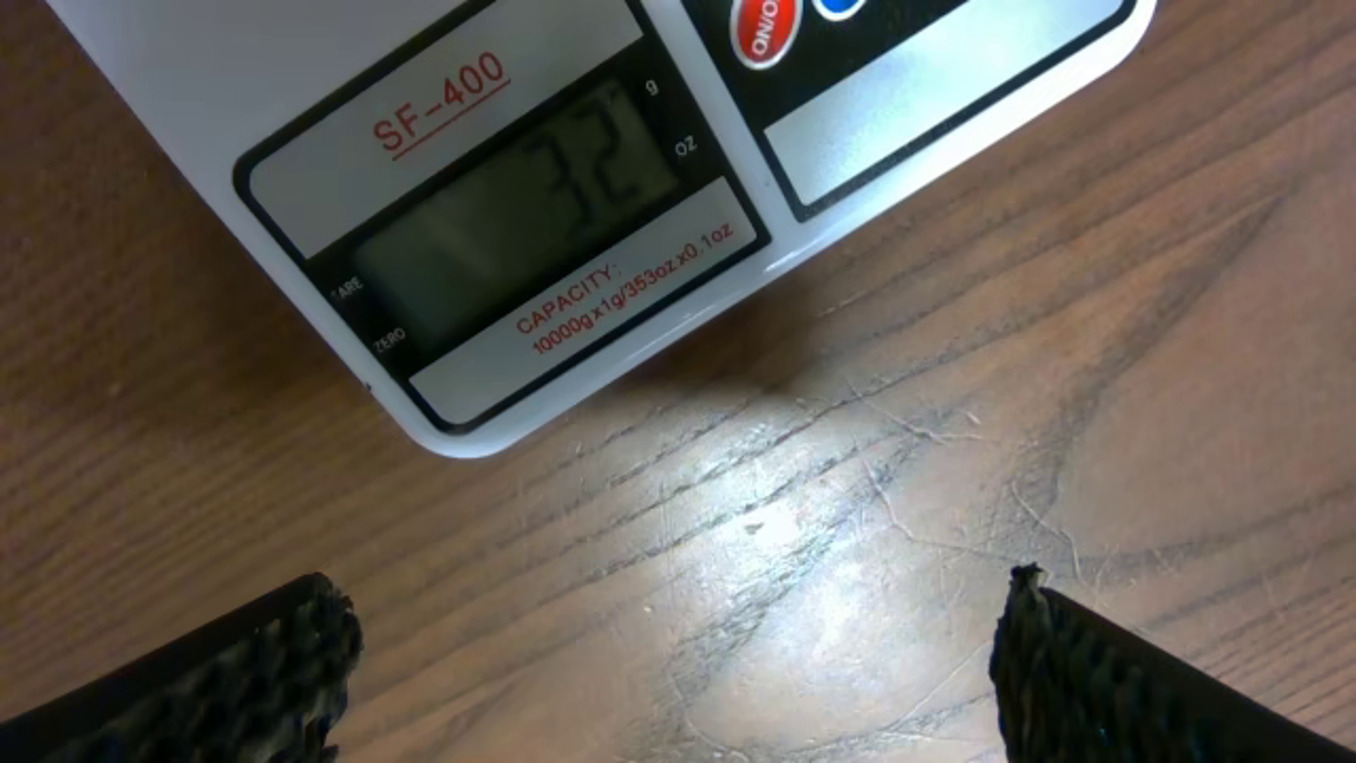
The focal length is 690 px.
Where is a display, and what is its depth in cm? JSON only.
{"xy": [524, 215], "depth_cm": 11.3}
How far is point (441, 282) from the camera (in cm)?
11.5
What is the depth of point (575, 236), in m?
0.115
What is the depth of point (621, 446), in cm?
14.4
